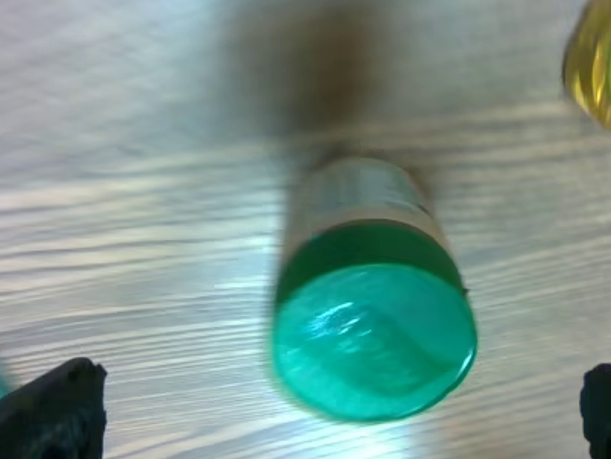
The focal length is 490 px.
Measured across, the lid at column 376, row 339 comes to 2.3 inches.
The z-distance from the camera to the lid at column 376, row 339 is 5.7 inches.
